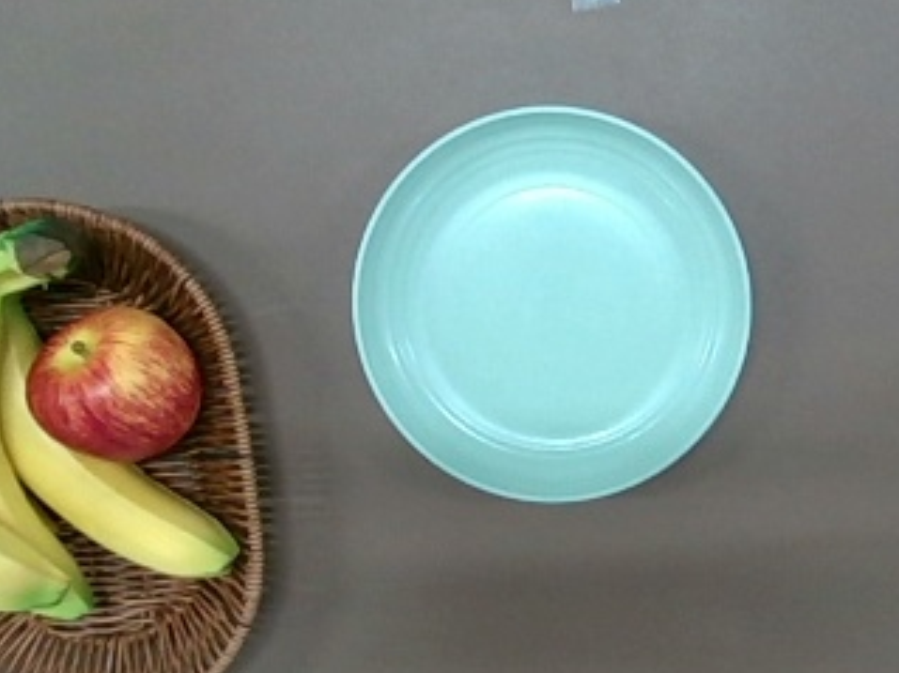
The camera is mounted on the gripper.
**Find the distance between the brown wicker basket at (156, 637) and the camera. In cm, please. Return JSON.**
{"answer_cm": 59.0}

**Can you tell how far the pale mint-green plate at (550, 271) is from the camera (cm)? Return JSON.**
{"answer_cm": 55.9}

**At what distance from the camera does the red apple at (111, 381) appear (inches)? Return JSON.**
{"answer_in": 20.5}

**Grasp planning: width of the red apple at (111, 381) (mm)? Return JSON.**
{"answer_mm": 77}

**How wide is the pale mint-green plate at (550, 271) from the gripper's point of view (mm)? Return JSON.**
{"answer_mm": 196}

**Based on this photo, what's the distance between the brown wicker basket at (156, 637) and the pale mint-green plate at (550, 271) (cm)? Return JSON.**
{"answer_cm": 29.3}

